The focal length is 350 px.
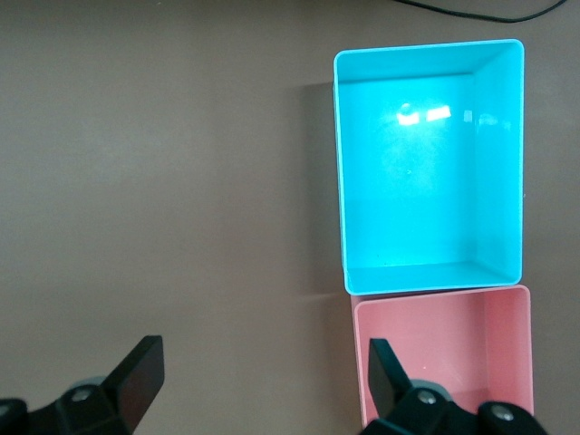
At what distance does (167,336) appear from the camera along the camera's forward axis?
0.59 metres

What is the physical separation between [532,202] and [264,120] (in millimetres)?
446

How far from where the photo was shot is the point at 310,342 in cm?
58.3

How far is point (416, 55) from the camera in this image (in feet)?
1.51

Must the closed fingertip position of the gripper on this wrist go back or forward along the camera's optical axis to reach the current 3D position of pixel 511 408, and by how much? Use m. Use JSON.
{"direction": "back", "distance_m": 0.067}

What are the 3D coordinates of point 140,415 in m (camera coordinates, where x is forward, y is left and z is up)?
(0.127, 0.056, -0.072)

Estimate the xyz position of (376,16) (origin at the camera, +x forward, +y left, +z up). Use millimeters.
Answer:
(531, -129, 309)

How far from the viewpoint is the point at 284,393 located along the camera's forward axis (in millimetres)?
593

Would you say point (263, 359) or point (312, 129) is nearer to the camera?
point (312, 129)

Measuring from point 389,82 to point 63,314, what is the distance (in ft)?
2.15

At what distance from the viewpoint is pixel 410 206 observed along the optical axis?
559 mm

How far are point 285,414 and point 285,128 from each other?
0.48 meters

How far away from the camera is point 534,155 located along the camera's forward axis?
0.55m

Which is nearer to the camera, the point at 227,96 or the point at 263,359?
the point at 227,96

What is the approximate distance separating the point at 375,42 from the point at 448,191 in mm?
259

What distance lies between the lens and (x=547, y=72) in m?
0.53

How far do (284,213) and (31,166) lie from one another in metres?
0.42

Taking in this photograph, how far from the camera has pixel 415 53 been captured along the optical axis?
17.82 inches

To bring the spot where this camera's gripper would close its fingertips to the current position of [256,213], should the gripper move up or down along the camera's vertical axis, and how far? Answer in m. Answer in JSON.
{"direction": "up", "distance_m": 0.069}

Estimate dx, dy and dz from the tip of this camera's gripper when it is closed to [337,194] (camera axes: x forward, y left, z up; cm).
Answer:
(39.4, -8.3, 9.9)

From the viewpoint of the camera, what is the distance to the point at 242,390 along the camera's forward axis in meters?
0.59

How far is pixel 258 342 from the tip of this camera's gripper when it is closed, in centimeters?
44.8

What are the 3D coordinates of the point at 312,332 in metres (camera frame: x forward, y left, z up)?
(0.581, -0.033, -0.188)

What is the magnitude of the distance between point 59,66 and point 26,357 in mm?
487

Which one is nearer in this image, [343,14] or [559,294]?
[343,14]
